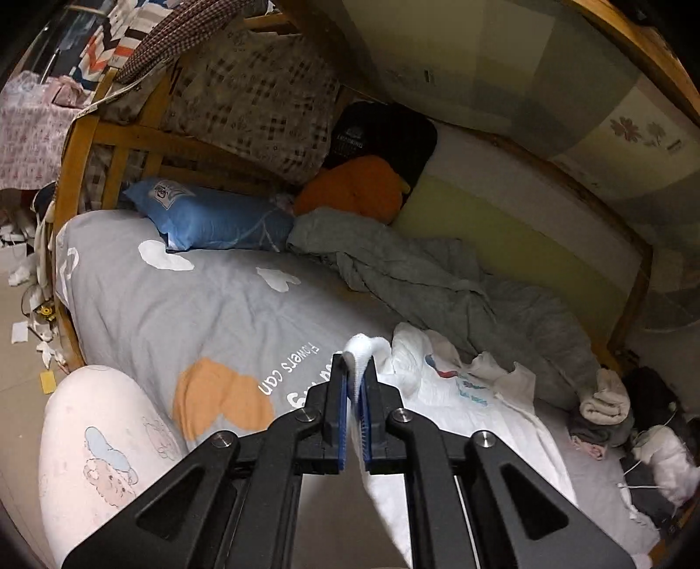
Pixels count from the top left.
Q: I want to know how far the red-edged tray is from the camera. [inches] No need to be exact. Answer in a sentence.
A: I can't spot any red-edged tray.
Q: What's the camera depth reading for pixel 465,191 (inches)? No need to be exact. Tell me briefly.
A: 46 inches from the camera.
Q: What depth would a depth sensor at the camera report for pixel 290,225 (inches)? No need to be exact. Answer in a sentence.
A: The camera is 35 inches from pixel 290,225.
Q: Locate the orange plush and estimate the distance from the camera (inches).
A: 355,184, 44 inches
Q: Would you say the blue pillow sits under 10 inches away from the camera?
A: No.
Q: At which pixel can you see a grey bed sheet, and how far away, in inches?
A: 183,306, 14 inches
